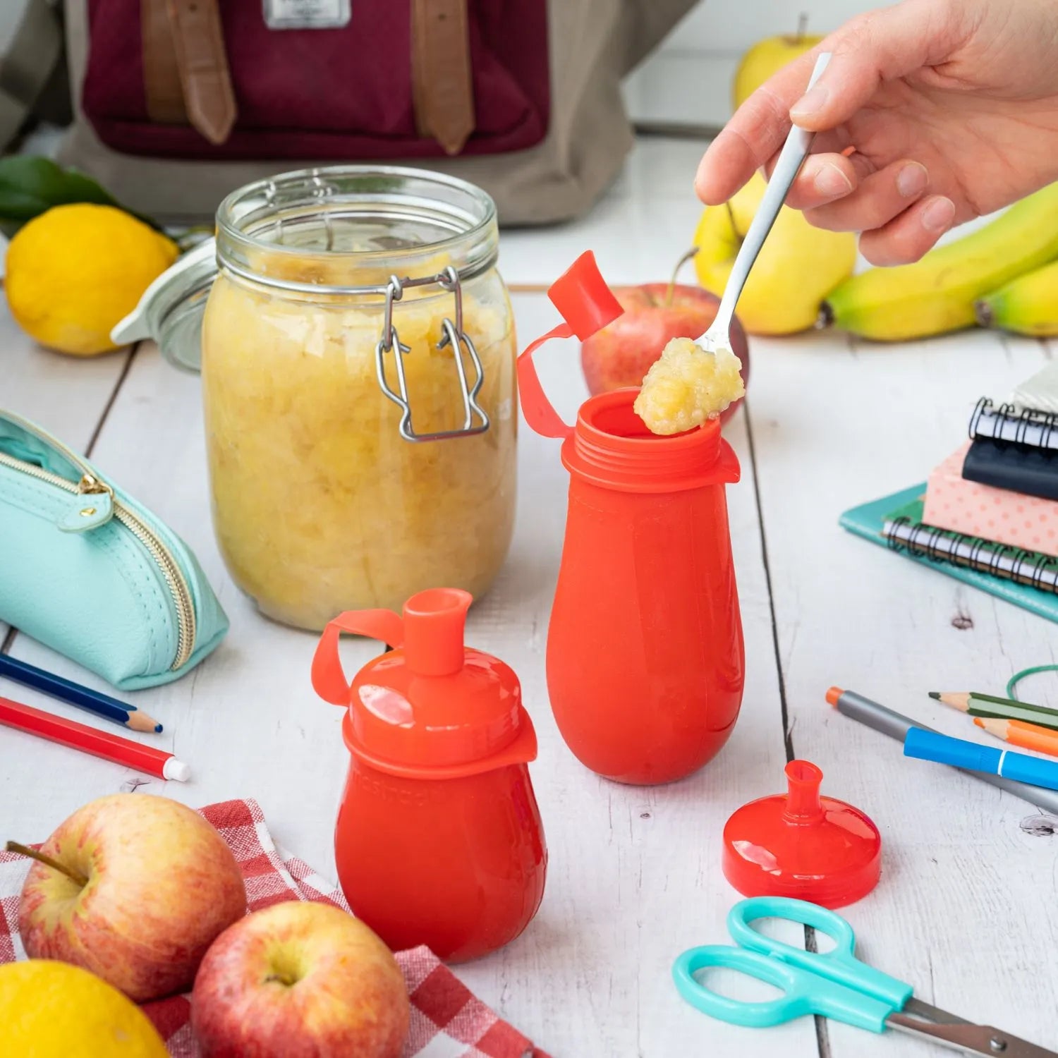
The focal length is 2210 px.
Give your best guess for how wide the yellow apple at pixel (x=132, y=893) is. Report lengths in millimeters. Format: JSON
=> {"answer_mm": 66}
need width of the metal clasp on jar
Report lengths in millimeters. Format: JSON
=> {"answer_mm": 35}
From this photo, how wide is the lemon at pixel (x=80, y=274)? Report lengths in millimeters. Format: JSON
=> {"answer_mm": 72}
